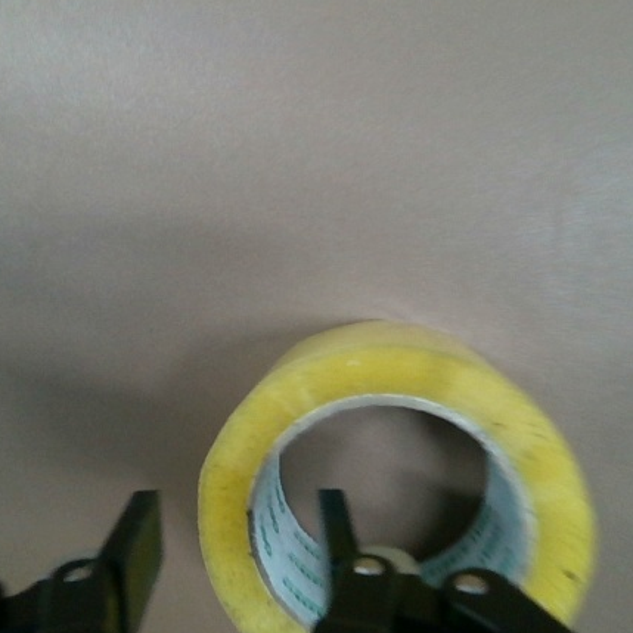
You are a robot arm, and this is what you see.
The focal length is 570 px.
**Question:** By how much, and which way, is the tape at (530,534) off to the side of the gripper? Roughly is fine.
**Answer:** 8 cm right.

